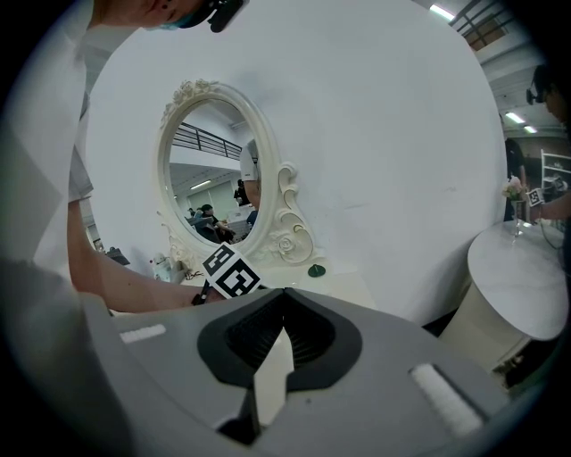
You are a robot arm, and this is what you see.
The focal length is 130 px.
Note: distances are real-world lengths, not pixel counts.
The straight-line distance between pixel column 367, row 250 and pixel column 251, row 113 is fifty-eight centimetres.
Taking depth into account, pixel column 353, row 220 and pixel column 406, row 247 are twenty-six centimetres apart.
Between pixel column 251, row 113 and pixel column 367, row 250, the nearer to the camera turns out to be pixel column 251, row 113.
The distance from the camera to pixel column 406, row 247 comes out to forty-one centimetres.
